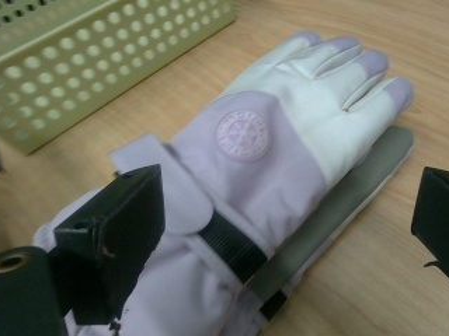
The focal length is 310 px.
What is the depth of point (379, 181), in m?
0.200
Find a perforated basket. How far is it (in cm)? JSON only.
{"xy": [56, 53], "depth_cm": 24.4}
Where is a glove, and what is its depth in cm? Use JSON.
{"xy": [275, 140], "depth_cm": 16.3}
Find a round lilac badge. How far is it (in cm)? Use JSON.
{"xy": [242, 130], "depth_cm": 16.0}
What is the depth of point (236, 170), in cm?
15.3
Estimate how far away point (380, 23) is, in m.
0.323
